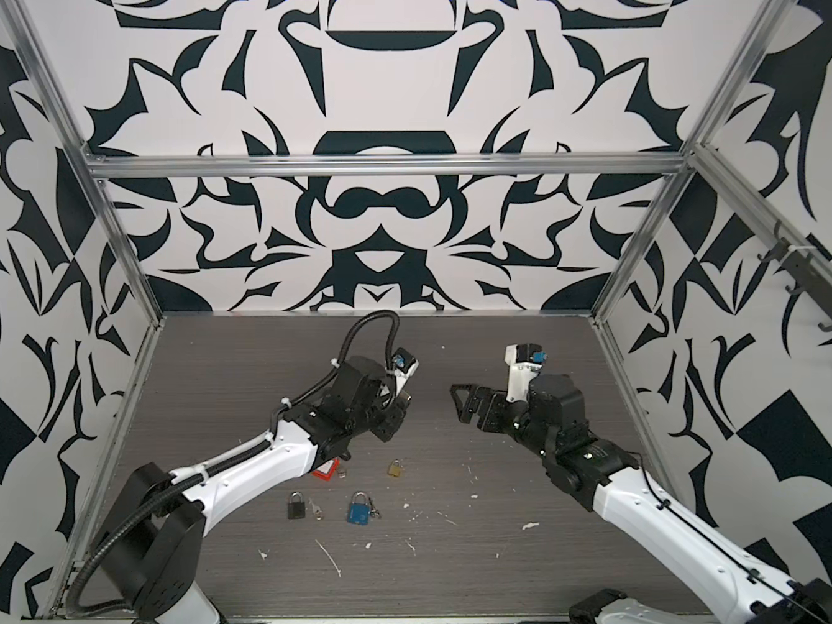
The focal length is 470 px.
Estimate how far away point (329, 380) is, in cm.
66.6
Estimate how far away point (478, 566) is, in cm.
84.9
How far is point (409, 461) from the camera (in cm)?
97.2
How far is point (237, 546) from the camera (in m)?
0.862
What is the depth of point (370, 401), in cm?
67.2
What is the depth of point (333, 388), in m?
0.659
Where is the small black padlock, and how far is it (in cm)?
(296, 508), 90.1 cm
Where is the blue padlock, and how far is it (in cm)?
(358, 514), 89.1 cm
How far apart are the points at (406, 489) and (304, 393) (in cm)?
38.0
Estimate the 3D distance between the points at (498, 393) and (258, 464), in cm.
37.8
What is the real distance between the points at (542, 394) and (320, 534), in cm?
49.7
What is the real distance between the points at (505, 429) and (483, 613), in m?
0.332
